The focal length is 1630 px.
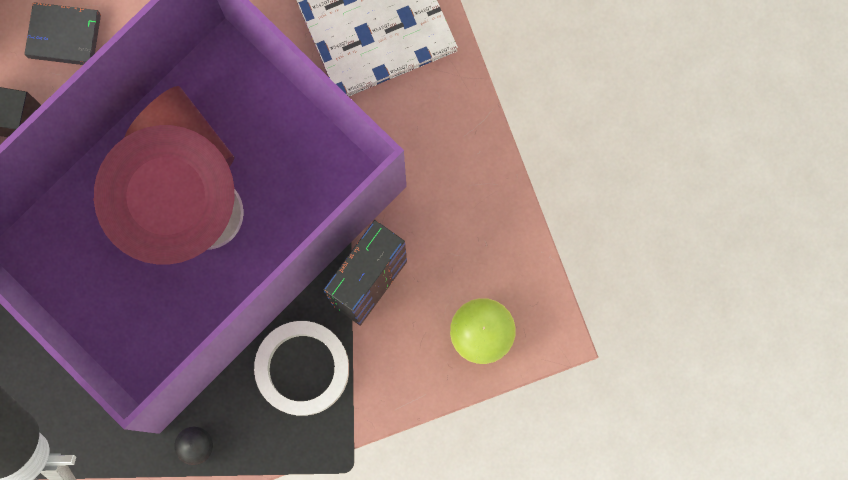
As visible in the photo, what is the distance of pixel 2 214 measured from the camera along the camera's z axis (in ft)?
6.009

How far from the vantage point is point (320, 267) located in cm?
184.9

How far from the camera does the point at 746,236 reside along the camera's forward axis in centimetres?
263.0

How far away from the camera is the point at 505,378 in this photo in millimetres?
1865

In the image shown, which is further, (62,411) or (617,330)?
(617,330)

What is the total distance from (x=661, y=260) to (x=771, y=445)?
13.38 inches

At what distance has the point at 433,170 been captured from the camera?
1.898 meters

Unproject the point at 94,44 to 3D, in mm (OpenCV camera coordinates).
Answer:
(-386, -229, 1910)

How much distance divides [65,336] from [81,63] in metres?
0.326

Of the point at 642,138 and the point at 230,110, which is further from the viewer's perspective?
the point at 642,138

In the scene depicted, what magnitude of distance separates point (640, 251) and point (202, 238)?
40.55 inches

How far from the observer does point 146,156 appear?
70.75 inches

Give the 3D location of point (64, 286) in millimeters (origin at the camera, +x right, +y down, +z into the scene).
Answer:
(-414, 54, 1877)

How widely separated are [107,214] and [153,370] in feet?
0.649

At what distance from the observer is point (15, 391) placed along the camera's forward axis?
186.4 centimetres

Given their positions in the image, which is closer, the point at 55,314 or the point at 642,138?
the point at 55,314

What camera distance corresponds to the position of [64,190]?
189.3cm

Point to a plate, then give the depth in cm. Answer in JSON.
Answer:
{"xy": [164, 194], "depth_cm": 179.6}
